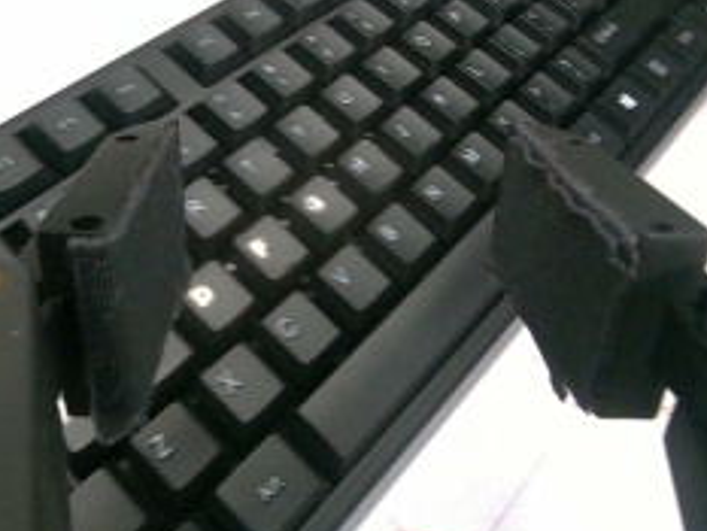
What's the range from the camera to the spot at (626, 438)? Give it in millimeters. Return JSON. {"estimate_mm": 179}
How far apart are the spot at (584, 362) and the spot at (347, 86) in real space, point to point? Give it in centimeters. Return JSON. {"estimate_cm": 12.1}
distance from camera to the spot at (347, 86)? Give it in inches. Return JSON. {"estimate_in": 7.4}
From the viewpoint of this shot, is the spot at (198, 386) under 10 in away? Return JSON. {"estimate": true}
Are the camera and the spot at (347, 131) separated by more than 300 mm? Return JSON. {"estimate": false}
